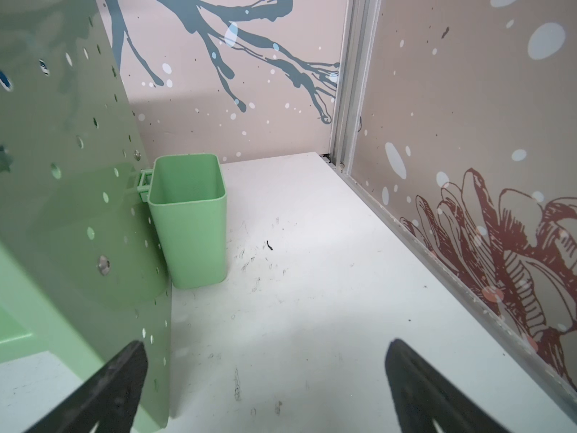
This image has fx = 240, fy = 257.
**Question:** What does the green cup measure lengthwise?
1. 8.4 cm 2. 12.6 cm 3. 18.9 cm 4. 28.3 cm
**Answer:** 2. 12.6 cm

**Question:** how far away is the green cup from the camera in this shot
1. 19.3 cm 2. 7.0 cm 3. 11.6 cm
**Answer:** 1. 19.3 cm

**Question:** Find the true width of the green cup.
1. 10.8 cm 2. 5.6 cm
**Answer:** 2. 5.6 cm

